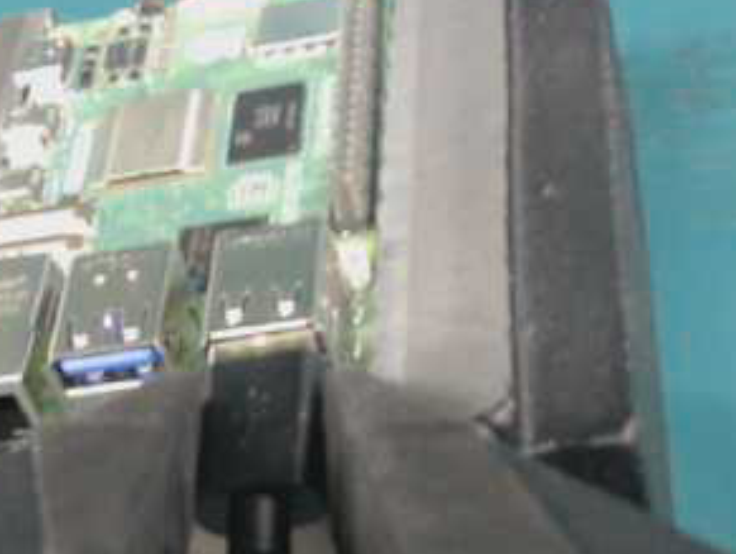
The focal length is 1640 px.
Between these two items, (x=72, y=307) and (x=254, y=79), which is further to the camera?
(x=254, y=79)

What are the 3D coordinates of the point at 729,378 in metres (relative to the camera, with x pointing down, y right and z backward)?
(0.015, 0.054, -0.249)

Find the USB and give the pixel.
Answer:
[256,416]

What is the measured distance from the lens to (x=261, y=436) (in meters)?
0.166

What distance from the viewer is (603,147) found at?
0.218 meters

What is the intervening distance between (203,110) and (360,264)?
0.148ft

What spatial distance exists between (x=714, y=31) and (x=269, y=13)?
103 mm

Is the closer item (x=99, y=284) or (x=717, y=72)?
(x=99, y=284)

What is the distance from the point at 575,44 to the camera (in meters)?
0.236

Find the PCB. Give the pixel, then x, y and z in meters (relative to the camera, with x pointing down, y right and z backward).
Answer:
(213, 155), at (-0.017, -0.021, -0.228)

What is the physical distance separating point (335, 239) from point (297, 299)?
27mm

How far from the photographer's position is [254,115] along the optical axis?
23.1 cm

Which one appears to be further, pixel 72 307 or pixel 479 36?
pixel 479 36

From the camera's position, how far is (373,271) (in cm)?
20.2

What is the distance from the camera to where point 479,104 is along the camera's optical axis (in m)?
0.221

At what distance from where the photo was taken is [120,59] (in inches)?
9.81

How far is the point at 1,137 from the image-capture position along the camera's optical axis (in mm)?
240

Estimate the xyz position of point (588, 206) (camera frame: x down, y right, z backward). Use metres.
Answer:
(-0.009, 0.028, -0.211)
